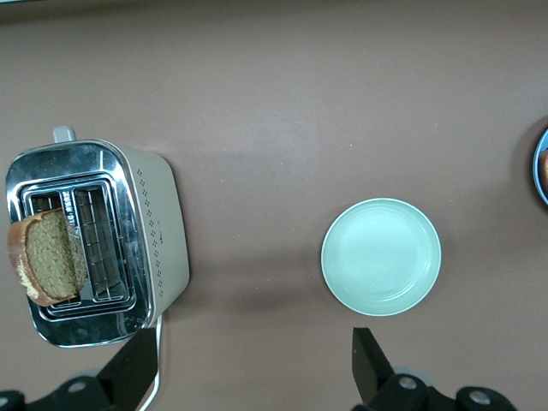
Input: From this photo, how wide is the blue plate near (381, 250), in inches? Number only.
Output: 7.8
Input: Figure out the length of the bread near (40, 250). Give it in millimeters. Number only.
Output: 101
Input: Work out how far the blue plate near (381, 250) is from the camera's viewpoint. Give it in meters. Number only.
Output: 0.563
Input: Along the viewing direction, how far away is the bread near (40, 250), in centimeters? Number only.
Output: 36.0
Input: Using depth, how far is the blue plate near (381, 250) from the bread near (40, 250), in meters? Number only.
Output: 0.482
